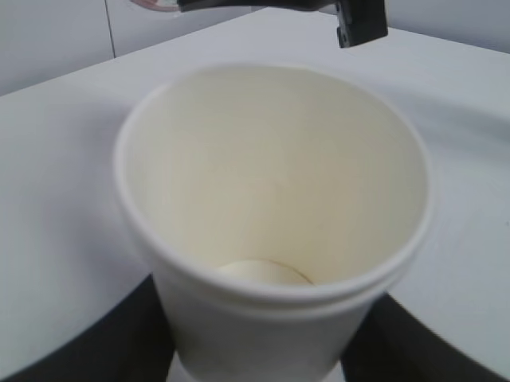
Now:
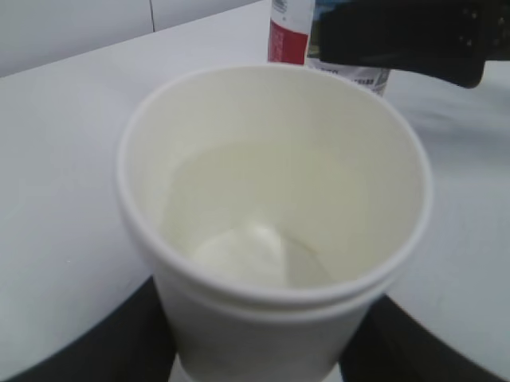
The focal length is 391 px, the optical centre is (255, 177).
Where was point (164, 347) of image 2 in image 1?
on the gripper
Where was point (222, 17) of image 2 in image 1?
[183, 43]
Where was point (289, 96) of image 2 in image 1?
[224, 171]
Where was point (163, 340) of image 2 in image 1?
on the gripper
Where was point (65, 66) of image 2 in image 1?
[22, 100]
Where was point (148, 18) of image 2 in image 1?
[108, 43]
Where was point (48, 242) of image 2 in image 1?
[5, 294]
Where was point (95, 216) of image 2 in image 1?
[52, 263]
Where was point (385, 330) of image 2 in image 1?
on the gripper
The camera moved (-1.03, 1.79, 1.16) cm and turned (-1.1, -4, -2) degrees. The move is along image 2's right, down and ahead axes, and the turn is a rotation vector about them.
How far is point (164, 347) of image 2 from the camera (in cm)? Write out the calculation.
Same point in image 1: it moves with the camera, so can't triangulate
Estimated depth ~ 9.7 cm
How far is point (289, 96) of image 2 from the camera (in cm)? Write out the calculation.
Same point in image 1: (224, 171)
Lens distortion: small
Corrected for the turn = (224, 171) rotated by (1.1, 4, 2) degrees = (252, 163)
Parallax in y = 163 - 96 = 67 px
Pixels from centre = 163 - 177 = -14 px
Depth = (focal length * move down - pixels from centre * move ahead) / parallax = (391 * 1.79 - (-14) * 1.16) / 67 = (699.89 - (-16.24)) / 67 = 716.13 / 67 = 10.7 cm
